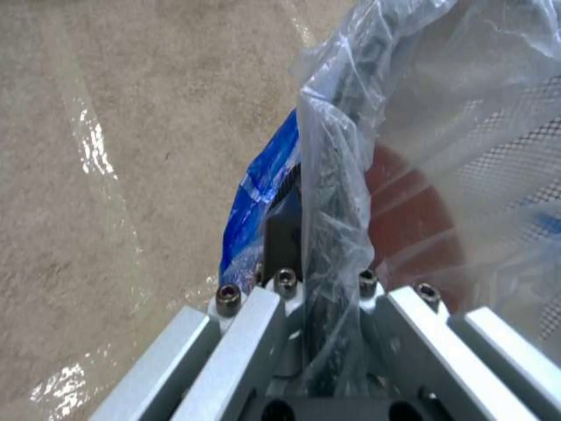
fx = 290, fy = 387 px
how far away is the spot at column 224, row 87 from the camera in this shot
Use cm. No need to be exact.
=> 61 centimeters.
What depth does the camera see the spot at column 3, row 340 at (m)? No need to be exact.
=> 0.35 meters.
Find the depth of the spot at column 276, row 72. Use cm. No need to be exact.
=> 67 centimeters.
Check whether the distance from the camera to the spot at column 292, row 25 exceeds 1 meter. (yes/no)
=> No.
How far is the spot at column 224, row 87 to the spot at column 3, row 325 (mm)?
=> 456 millimeters.
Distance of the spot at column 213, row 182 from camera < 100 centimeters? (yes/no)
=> Yes.
